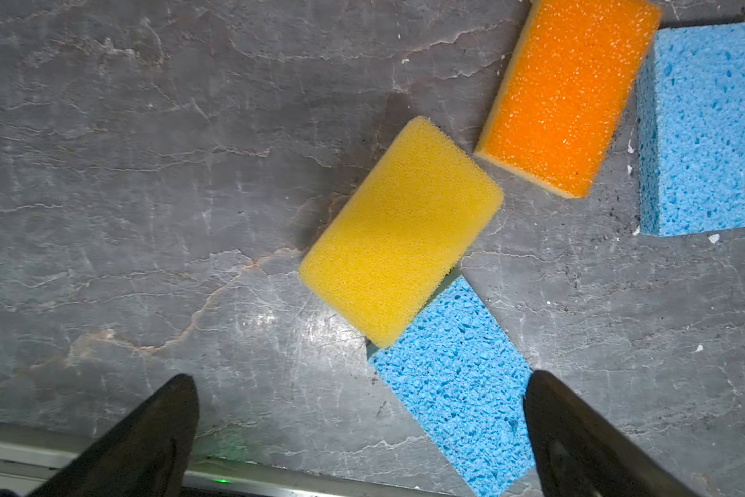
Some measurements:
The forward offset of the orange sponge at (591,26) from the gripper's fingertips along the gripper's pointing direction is 15.9 centimetres.
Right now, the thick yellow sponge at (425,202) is 11.8 centimetres from the gripper tips.
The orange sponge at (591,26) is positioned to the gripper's right.
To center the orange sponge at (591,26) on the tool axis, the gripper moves 13.7 centimetres right and 8.4 centimetres up.
